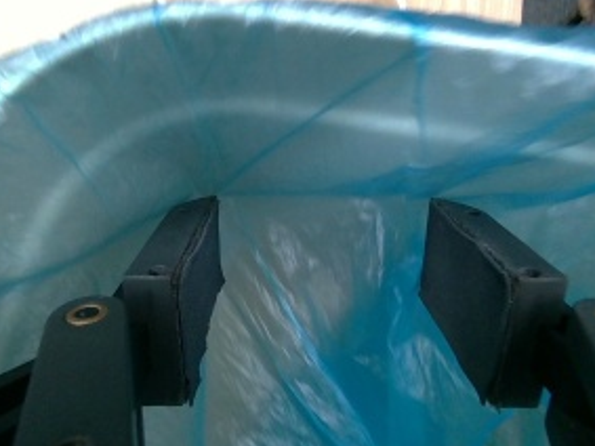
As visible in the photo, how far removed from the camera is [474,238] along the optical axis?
0.290 ft

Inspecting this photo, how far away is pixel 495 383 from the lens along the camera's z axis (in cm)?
8.0

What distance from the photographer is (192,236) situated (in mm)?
90

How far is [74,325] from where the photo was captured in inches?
2.62

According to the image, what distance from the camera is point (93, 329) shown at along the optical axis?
0.066 meters

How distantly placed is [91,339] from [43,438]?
1.7 centimetres

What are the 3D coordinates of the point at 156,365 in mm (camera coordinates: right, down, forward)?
(-24, 24, 78)

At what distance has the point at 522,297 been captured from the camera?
0.244ft

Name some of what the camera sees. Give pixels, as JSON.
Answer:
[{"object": "bag", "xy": [314, 118]}]

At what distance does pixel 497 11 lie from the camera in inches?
16.11

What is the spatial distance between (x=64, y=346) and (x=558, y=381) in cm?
7.5

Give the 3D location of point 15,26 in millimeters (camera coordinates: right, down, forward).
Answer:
(-250, -174, 391)

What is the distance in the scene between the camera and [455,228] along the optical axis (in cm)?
9.5
